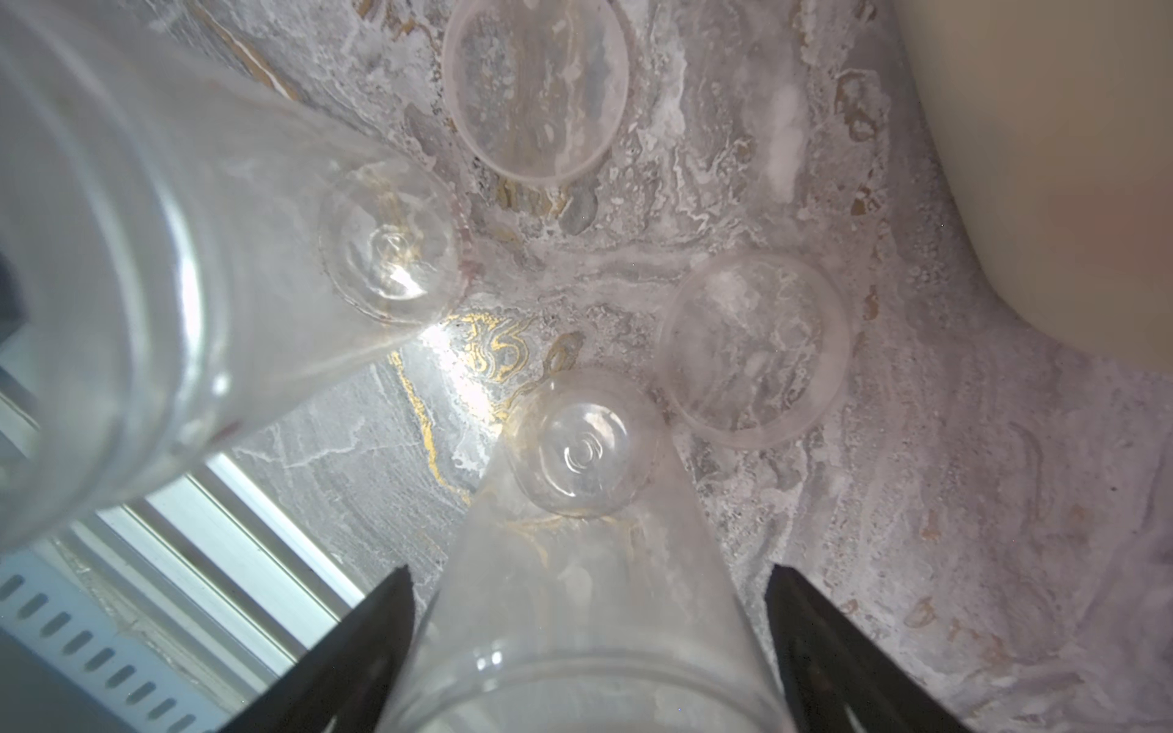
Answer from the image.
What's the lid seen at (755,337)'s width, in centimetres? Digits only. 7
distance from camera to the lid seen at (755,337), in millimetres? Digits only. 152
